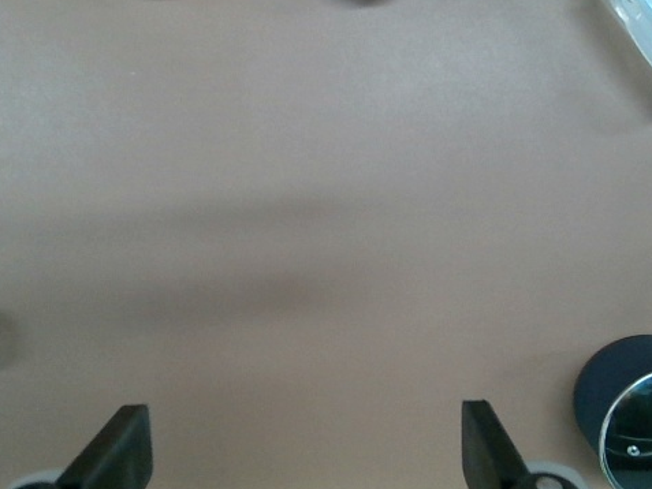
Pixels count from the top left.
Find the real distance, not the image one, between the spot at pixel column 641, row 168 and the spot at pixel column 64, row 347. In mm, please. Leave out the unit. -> 689
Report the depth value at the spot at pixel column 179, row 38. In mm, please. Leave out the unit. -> 554
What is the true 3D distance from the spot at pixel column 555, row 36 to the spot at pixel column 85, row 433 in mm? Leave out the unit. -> 712
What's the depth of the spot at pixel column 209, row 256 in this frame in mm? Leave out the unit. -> 607
